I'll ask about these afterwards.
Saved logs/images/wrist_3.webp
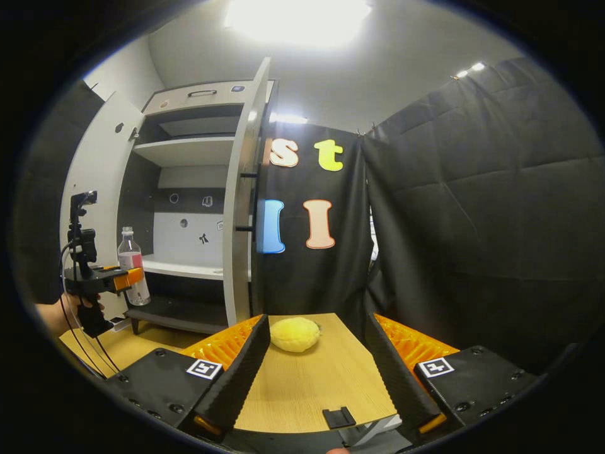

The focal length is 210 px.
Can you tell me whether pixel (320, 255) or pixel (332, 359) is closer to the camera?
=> That's pixel (332, 359).
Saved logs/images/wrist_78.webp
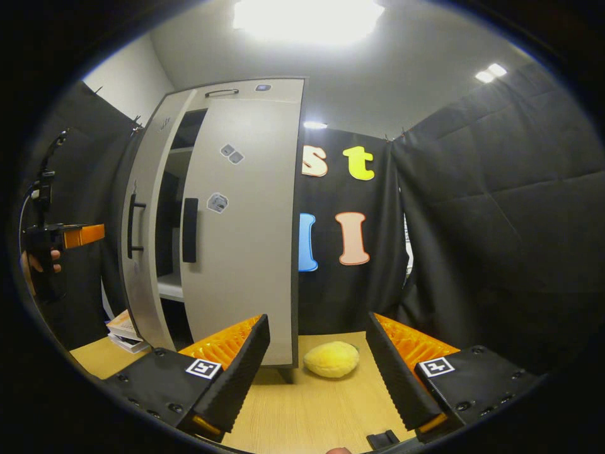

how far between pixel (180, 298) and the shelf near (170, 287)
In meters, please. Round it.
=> About 0.10 m apart.
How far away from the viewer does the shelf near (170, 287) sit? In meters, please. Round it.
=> Looks like 0.49 m.
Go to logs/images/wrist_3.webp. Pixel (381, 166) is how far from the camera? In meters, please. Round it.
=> The depth is 1.05 m.
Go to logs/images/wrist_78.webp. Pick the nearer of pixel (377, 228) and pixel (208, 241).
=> Pixel (208, 241) sits closer.
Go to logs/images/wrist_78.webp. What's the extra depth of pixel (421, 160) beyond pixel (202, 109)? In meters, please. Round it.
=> Around 0.42 m deeper.
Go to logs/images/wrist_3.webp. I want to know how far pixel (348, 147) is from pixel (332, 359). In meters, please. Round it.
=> Around 1.36 m.
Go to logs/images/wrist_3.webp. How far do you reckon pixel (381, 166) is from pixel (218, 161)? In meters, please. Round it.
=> I get 0.86 m.
